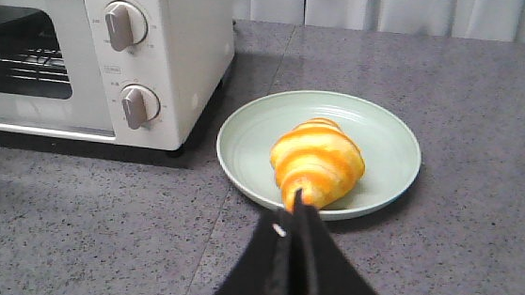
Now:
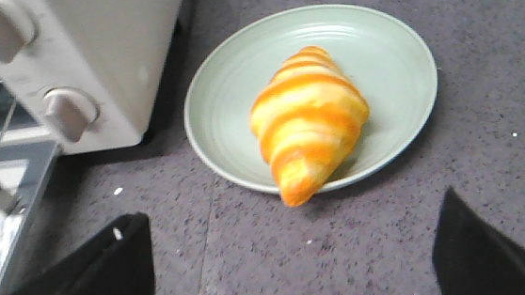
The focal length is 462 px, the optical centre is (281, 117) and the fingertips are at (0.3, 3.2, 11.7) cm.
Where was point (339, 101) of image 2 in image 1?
[345, 152]
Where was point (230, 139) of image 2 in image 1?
[245, 168]
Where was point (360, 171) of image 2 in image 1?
[347, 214]
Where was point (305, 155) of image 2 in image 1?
[311, 180]
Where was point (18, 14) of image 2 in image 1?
[139, 20]
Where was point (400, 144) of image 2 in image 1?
[383, 200]
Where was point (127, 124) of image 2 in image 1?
[174, 129]
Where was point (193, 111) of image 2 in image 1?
[223, 138]
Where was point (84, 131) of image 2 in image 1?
[141, 124]
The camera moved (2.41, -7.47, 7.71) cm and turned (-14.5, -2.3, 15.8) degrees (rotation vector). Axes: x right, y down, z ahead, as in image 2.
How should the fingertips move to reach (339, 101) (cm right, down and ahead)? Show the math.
In image 1: (345, 152)
Lens distortion: small
With the camera's turn undone = (345, 152) rotated by (14.5, 2.3, -15.8) degrees = (356, 13)
Disparity in y = 13 − 101 = -88 px
Pixels from centre = 13 − 117 = -104 px
Depth = (focal length × move down − pixels from centre × move ahead) / disparity = (462 × (-7.47) − (-104) × 7.71) / (-88) = (-3451.14 − (-801.84)) / (-88) = -2649.3 / (-88) = 30.1 cm
Right of the camera = (x − centre x) × depth / focal length = (339 − 281) × 30.1 / 462 = 3.8 cm
Down from the camera = (y − centre y) × depth / focal length = (101 − 117) × 30.1 / 462 = -1.0 cm
Offset = (right, down, depth) − fingertips = (3.8, -1.0, 30.1) − (0.3, 3.2, 11.7) = (3.5, -4.2, 18.4) cm
Between the fingers? no
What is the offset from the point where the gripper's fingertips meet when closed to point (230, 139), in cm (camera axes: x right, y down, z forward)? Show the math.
In image 1: (245, 168)
Lens distortion: small
With the camera's turn undone = (245, 168) rotated by (14.5, 2.3, -15.8) degrees = (263, 57)
Disparity in y = 57 − 139 = -82 px
Pixels from centre = 57 − 117 = -60 px
Depth = (focal length × move down − pixels from centre × move ahead) / disparity = (462 × (-7.47) − (-60) × 7.71) / (-82) = (-3451.14 − (-462.6)) / (-82) = -2988.54 / (-82) = 36.4 cm
Right of the camera = (x − centre x) × depth / focal length = (230 − 281) × 36.4 / 462 = -4.0 cm
Down from the camera = (y − centre y) × depth / focal length = (139 − 117) × 36.4 / 462 = 1.7 cm
Offset = (right, down, depth) − fingertips = (-4.0, 1.7, 36.4) − (0.3, 3.2, 11.7) = (-4.3, -1.5, 24.7) cm
Between the fingers? no
